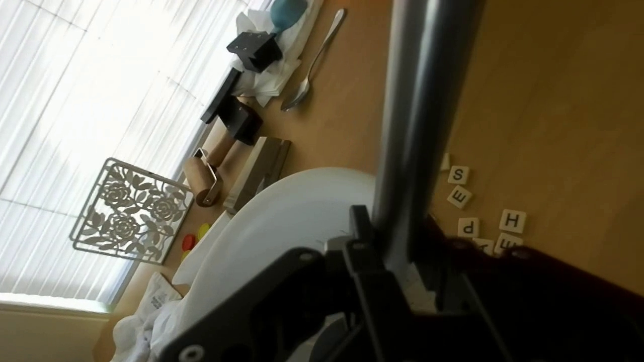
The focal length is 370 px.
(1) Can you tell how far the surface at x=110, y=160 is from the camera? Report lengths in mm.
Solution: 652mm
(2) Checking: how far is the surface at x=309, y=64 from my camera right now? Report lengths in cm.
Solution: 62cm
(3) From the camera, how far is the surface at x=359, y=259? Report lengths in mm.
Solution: 119mm
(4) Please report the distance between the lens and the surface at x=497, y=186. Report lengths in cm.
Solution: 34cm
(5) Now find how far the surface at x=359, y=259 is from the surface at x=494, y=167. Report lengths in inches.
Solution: 11in
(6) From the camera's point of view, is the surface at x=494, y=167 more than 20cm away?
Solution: yes
